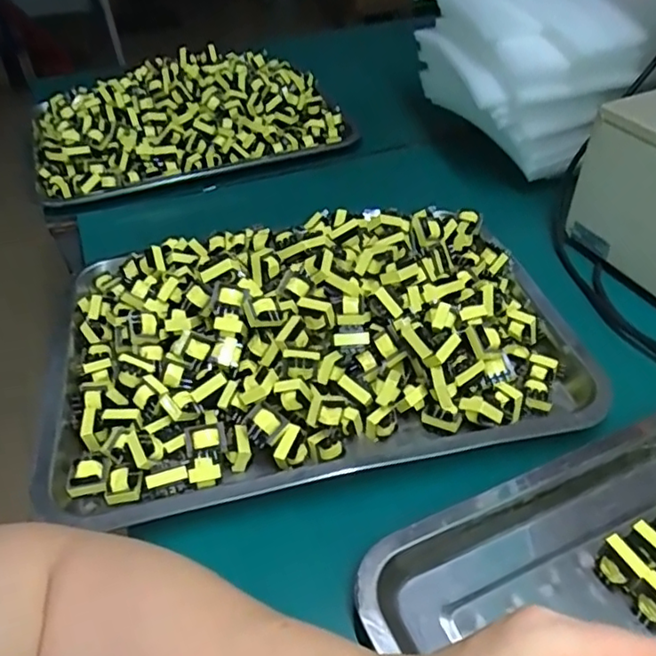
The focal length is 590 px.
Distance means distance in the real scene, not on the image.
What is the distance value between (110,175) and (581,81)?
0.481m

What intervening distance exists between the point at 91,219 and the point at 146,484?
37.6 centimetres

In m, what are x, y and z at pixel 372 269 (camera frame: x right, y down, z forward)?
(0.032, -0.043, 0.437)

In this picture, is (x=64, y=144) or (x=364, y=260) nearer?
(x=364, y=260)

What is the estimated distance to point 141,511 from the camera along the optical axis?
0.348 metres

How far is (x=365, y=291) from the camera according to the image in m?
0.445

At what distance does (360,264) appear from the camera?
434 millimetres

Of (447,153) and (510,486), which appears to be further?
(447,153)

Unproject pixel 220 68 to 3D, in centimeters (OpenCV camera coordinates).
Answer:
(-12.9, -31.0, 71.0)

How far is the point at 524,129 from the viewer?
1.877 ft

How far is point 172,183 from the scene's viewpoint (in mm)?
655

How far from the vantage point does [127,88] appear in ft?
2.223

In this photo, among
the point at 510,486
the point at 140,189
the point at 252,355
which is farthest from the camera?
the point at 140,189

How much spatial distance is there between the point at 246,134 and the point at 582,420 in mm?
485

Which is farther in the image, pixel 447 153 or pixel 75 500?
pixel 447 153

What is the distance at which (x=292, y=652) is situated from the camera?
238 millimetres

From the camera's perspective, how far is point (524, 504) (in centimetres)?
36.2

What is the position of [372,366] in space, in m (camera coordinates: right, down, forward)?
(0.031, 0.027, 0.416)

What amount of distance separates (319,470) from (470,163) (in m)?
0.455

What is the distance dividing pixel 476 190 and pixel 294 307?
365 mm

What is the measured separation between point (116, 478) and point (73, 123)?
499mm

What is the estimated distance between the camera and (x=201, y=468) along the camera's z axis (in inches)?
14.46

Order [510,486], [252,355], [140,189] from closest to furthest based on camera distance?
[510,486]
[252,355]
[140,189]
